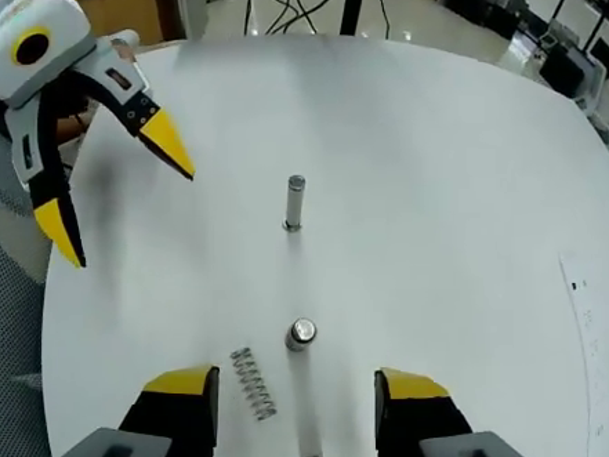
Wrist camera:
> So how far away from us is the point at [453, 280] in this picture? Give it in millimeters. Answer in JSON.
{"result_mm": 238}
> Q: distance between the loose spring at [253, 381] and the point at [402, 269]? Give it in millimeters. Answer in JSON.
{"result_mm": 150}
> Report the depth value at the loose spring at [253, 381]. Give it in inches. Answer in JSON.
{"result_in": 7.3}
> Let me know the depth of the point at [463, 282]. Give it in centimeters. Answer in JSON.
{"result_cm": 23.8}
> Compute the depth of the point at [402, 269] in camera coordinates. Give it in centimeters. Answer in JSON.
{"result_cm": 23.8}
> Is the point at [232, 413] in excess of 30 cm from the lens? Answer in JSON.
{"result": false}
